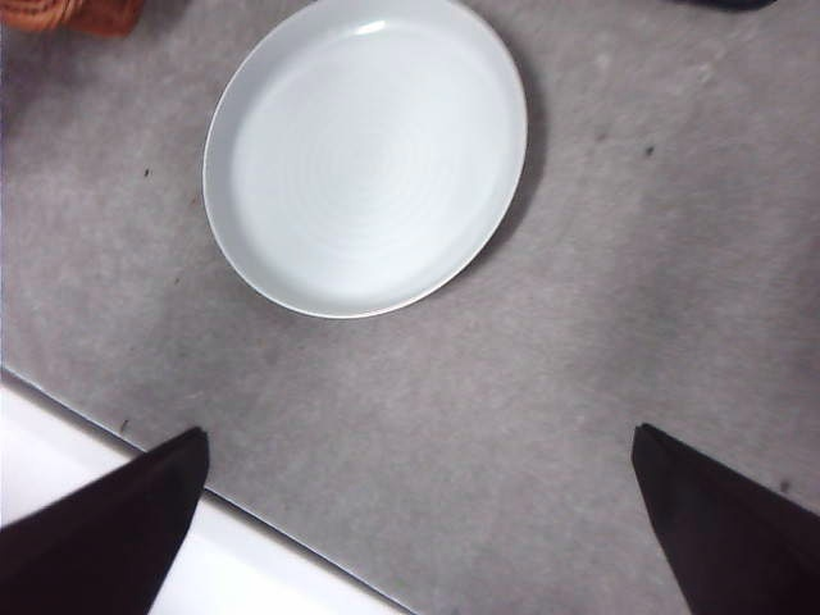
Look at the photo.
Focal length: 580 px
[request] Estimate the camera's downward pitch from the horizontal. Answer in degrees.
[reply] 71
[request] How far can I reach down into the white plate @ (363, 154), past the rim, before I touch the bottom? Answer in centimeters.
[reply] 1.5
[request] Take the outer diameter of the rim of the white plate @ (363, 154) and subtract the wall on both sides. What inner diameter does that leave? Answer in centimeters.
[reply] 17.6
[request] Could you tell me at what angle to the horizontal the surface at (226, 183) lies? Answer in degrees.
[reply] 40
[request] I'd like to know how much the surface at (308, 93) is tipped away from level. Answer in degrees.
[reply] 2
